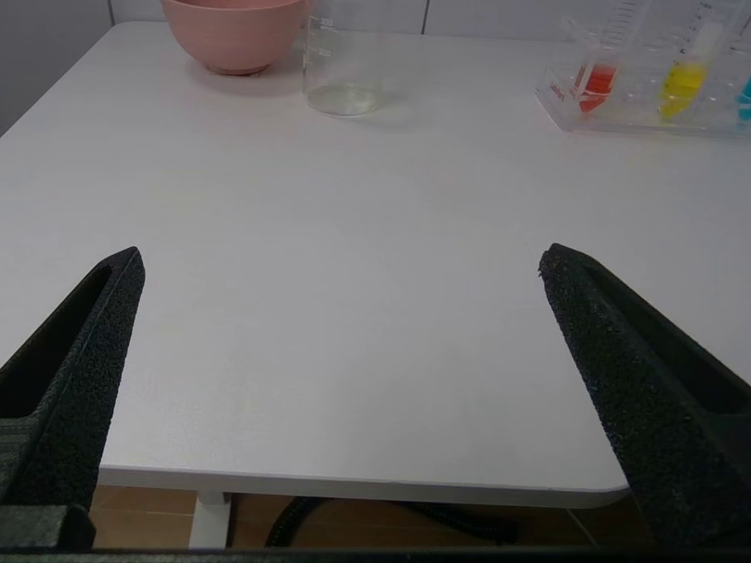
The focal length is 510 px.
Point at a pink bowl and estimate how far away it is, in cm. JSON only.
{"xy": [237, 34], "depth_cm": 47.1}
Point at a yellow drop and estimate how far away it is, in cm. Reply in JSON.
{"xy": [686, 77], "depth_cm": 45.2}
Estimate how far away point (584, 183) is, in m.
0.396
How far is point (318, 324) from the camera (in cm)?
28.0
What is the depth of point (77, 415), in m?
0.083
